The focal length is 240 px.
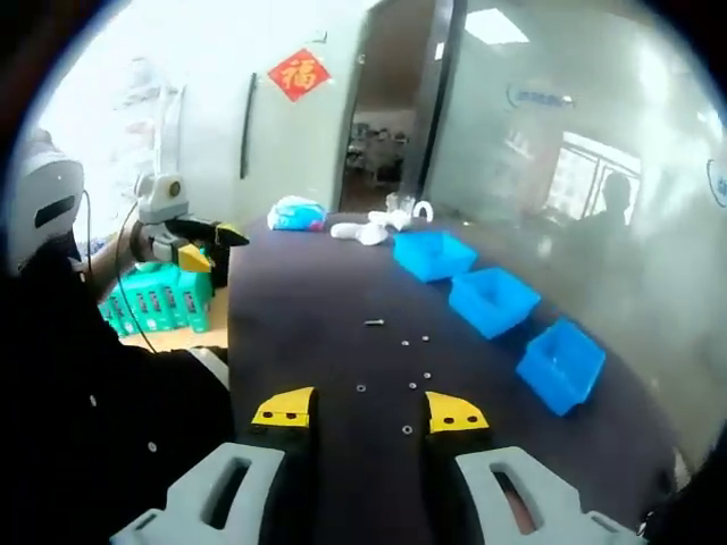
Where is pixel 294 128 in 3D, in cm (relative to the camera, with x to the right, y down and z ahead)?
(-56.0, -104.9, 136.0)

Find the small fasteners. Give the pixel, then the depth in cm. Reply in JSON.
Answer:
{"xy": [406, 343], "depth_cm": 31.8}

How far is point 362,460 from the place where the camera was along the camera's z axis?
17.5 cm

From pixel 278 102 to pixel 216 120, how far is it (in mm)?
459

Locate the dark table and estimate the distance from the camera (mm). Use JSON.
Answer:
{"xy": [306, 296], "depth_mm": 366}

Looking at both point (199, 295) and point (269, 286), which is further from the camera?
point (199, 295)

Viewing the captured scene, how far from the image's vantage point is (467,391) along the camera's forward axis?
260mm

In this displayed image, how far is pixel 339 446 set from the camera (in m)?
0.184

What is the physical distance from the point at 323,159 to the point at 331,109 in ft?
1.268

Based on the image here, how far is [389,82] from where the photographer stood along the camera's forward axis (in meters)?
1.148

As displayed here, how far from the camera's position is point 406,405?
0.235 metres

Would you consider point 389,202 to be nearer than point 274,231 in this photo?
No

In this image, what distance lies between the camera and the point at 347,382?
251 millimetres

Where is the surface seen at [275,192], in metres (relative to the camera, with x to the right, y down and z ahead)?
(-0.731, -0.643, 1.569)

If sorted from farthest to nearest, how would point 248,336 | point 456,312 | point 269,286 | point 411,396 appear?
1. point 456,312
2. point 269,286
3. point 248,336
4. point 411,396

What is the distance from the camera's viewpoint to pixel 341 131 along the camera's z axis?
58.28 inches

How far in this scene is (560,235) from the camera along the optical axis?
485mm

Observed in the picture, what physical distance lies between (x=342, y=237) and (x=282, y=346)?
35.5 cm

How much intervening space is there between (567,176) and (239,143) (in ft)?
5.872
